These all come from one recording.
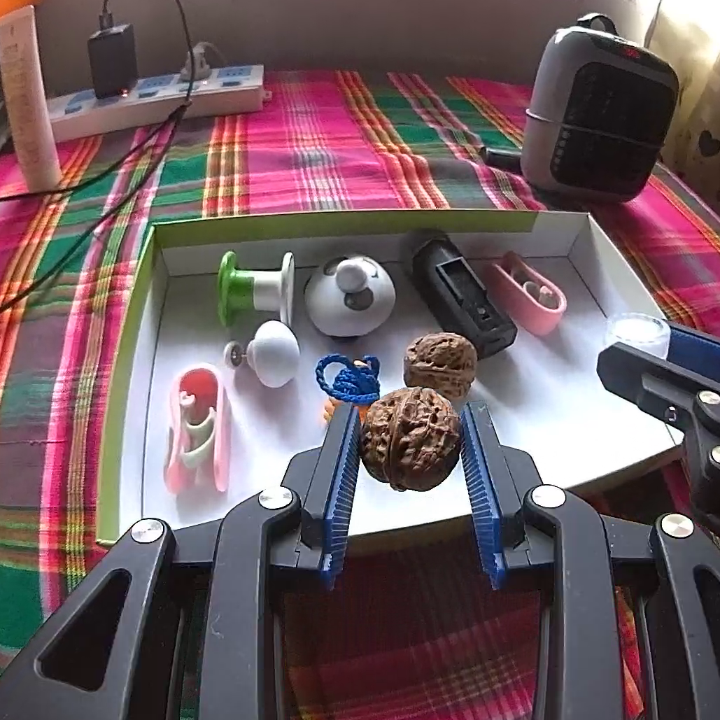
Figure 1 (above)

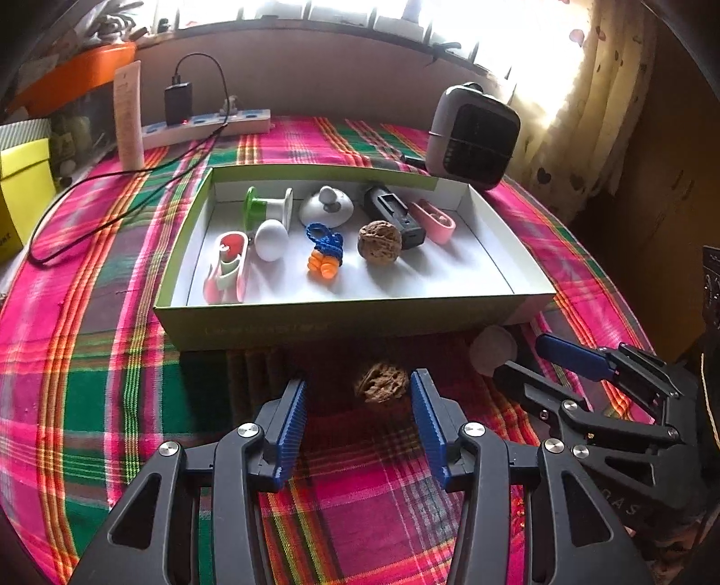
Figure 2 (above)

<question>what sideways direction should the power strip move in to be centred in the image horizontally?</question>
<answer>right</answer>
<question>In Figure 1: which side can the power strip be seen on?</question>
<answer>left</answer>
